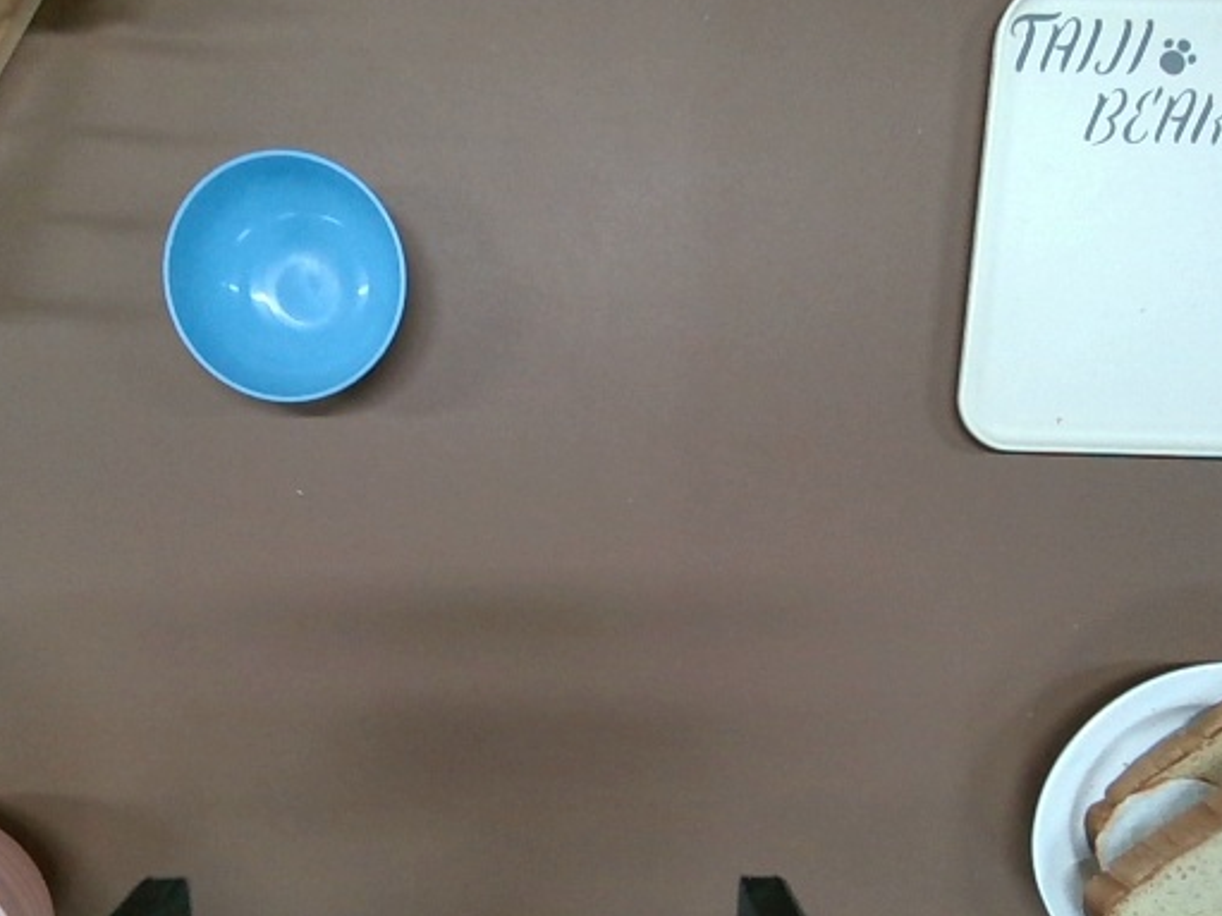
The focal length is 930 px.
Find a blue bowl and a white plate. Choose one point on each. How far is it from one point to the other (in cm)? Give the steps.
Blue bowl: at (283, 254), depth ≈ 54.3 cm
White plate: at (1165, 704), depth ≈ 57.1 cm
Offset across the image ≈ 60.4 cm
Depth offset = 57.1 - 54.3 = 2.8 cm
Distance = √(offset across the image² + depth offset²) = √(60.4² + 2.8²) = 60.5 cm
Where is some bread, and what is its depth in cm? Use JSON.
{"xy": [1192, 893], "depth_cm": 55.6}
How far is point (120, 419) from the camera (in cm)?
57.4
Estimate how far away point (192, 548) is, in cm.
58.7
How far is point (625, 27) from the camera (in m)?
0.532
